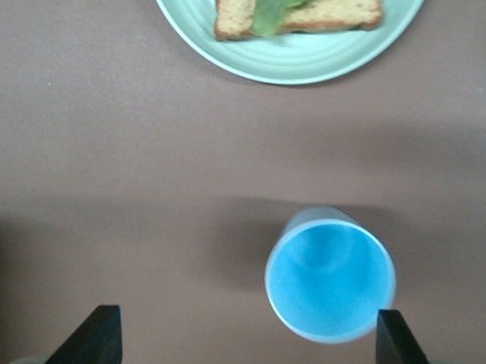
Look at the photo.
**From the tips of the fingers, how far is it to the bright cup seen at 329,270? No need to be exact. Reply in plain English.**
The Euclidean distance from the gripper fingertips to the bright cup seen at 329,270 is 7in.

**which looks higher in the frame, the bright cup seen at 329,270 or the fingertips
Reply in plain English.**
The bright cup seen at 329,270 is higher in the frame.

